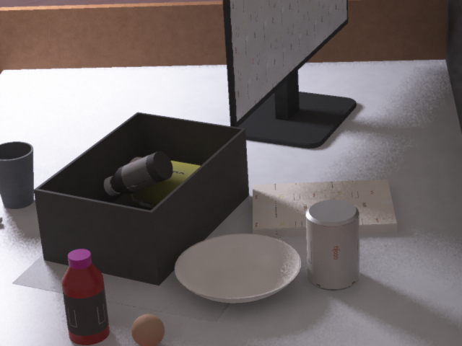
distance from camera to the book at x=294, y=200:
1.9m
the monitor at x=273, y=65 camera range:
2.1m
the bottle at x=84, y=300 depth (from camera):
1.6m
dist the monitor at x=273, y=65 to the bottle at x=84, y=300:
0.7m
the can at x=333, y=244 depth estimate:
1.7m
the spot at x=395, y=212 camera distance:
1.9m
